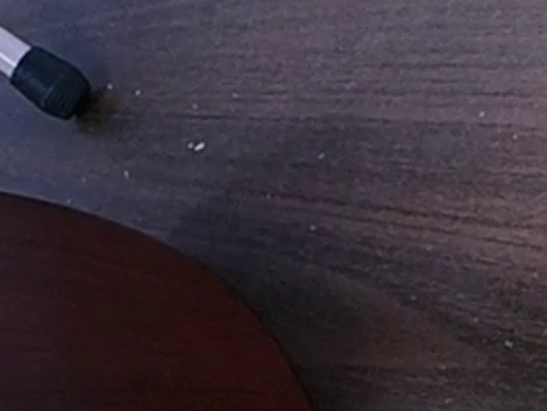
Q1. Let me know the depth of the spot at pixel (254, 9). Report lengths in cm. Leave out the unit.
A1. 21.9

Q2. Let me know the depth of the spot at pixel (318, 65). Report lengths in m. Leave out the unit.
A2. 0.196

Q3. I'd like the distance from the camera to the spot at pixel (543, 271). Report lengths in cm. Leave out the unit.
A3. 14.4

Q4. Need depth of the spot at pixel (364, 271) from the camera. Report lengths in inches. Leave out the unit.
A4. 6.6

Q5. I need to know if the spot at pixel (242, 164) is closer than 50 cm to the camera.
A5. yes

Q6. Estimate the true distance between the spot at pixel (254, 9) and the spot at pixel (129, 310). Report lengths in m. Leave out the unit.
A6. 0.119

